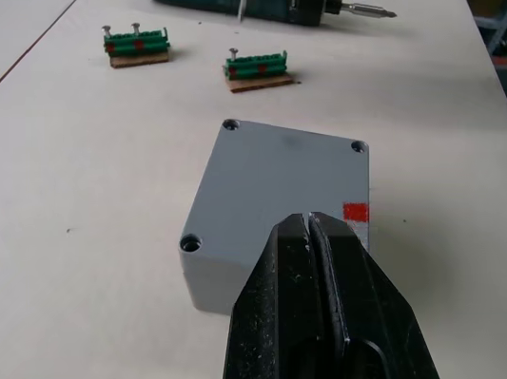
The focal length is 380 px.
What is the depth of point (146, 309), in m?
0.175
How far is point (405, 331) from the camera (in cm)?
6.2
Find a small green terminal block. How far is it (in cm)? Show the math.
Pixel: (265, 66)
Endpoints: (225, 64), (285, 64)
Span in pixels = 285 - 225 = 60 px
True span ~ 4.5 cm
Depth = focal length * true span / span in pixels = 380 * 4.5 / 60 = 28.5 cm
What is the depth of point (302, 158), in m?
0.167
